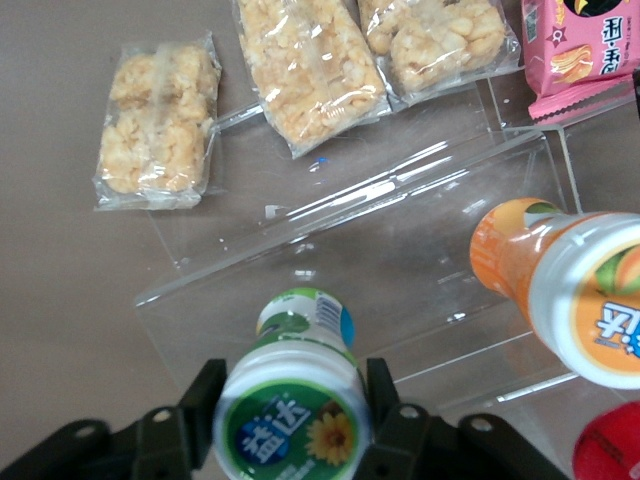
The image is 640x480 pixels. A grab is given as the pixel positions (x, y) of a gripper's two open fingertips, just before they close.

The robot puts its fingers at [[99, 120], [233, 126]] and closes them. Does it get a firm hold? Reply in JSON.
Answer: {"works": true}

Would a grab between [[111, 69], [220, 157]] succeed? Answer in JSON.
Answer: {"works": false, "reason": "slips"}

